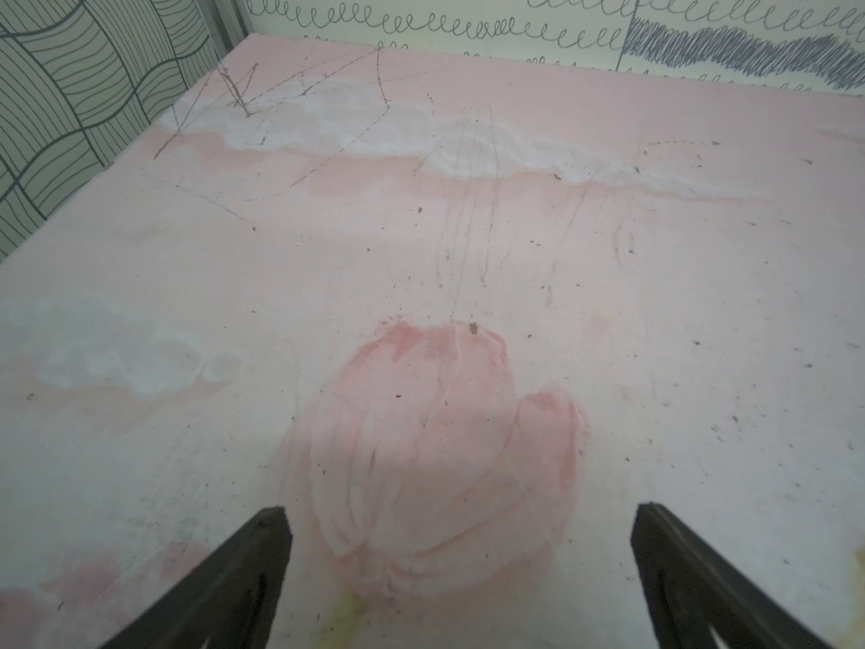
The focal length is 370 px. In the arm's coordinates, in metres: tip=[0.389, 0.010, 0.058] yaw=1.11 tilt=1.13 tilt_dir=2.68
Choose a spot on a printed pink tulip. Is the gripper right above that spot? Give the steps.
Printed pink tulip: at (431, 443)
Spot straight below the gripper: (461, 553)
Offset right in the picture ≈ -0.012 m
Offset up in the picture ≈ 0.036 m
Picture right, in the arm's axes = (cos(yaw), sin(yaw)) = (cos(1.11), sin(1.11)) = (0.445, 0.896)
Picture up, in the arm's axes = (-sin(yaw), cos(yaw)) = (-0.896, 0.445)
Move = offset right × picture right + offset up × picture up = -0.012 × (0.445, 0.896) + 0.036 × (-0.896, 0.445) = (-0.038, 0.005) m
Goal = tip + move = (0.389, 0.010) + (-0.038, 0.005) = (0.351, 0.015) m
Length of the move = √((-0.038)² + 0.005²) = 0.038 m
Lined up (within 0.02 m)? 0.038 ≥ 0.02, so no
